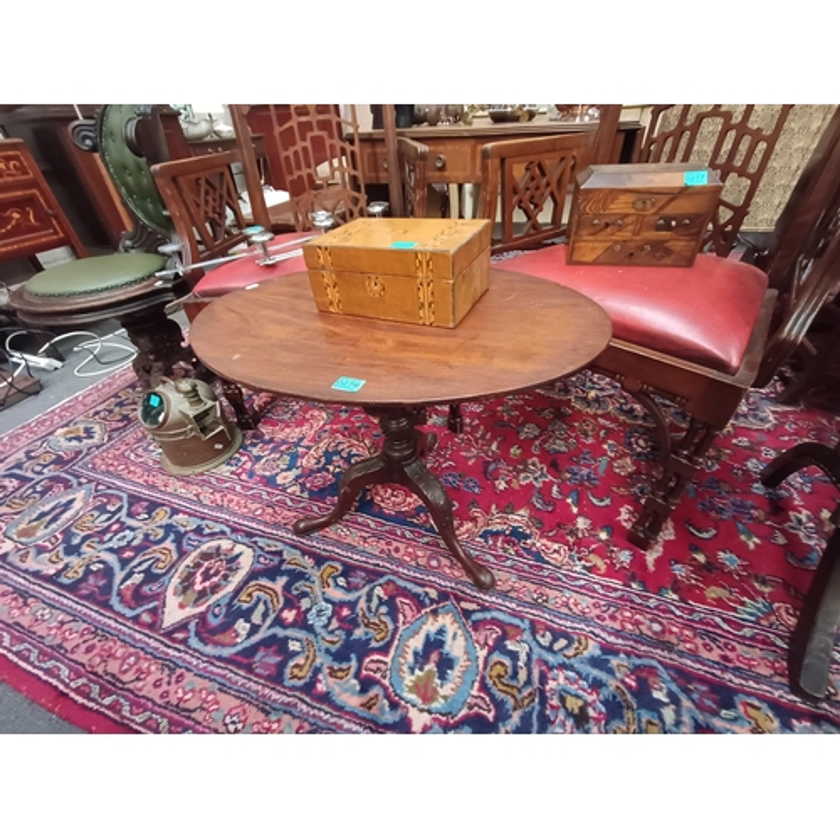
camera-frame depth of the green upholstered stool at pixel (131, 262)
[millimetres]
1578 millimetres.
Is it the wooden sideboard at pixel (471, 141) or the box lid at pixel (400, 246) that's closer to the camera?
The box lid.
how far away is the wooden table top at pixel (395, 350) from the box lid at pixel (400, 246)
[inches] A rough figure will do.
8 inches.
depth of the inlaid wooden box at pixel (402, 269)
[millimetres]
900 millimetres.
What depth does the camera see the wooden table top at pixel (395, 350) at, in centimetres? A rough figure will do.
88 centimetres.
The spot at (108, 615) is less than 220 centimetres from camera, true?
Yes.
